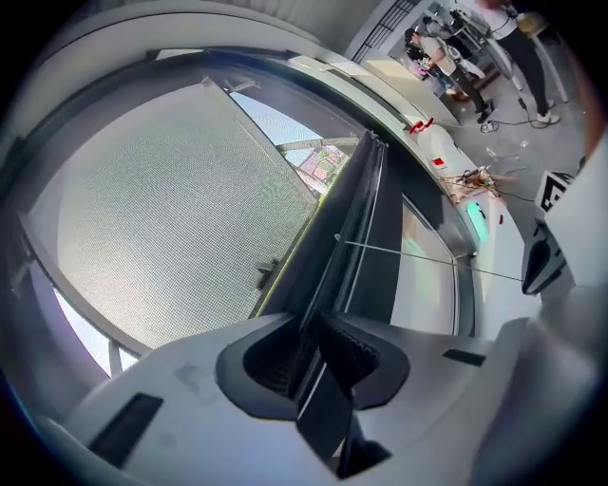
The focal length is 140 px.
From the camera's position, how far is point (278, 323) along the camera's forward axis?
0.080 m

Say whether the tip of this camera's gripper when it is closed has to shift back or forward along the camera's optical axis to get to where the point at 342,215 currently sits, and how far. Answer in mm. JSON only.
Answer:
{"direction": "forward", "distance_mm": 30}

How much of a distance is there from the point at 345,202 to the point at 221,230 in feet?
1.280

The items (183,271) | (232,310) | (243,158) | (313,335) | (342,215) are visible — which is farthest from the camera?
(243,158)

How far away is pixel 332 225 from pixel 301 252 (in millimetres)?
40

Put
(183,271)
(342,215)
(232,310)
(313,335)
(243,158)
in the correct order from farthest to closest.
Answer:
(243,158) > (232,310) > (183,271) > (342,215) > (313,335)

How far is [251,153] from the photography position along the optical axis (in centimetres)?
47.7

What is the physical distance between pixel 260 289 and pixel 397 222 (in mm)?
422

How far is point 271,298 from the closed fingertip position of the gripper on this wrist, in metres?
0.037

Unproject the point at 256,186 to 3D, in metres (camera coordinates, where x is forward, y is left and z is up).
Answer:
(0.491, 0.183, 0.205)

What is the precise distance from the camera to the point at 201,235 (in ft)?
1.162

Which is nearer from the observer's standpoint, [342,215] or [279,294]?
[279,294]

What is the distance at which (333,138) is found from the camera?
40.4cm

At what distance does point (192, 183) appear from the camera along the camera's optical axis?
339 millimetres

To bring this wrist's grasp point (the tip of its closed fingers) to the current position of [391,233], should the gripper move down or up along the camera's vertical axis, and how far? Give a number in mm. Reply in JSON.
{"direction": "up", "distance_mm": 66}

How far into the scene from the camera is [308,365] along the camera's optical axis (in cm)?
9.1

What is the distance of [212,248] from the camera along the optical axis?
14.64 inches

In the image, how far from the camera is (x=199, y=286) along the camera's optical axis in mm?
334

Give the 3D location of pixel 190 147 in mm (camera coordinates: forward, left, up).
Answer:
(327, 367, 299)

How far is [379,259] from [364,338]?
112mm

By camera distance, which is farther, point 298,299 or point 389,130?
point 389,130

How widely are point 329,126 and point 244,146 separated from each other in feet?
1.037

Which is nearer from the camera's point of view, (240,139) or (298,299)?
(298,299)

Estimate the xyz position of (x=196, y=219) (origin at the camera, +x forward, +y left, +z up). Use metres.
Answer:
(0.347, 0.316, 0.064)

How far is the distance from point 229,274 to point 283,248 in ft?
0.712

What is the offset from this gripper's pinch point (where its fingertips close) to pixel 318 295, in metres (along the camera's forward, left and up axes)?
(0.001, -0.001, 0.010)

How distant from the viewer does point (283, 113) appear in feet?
1.331
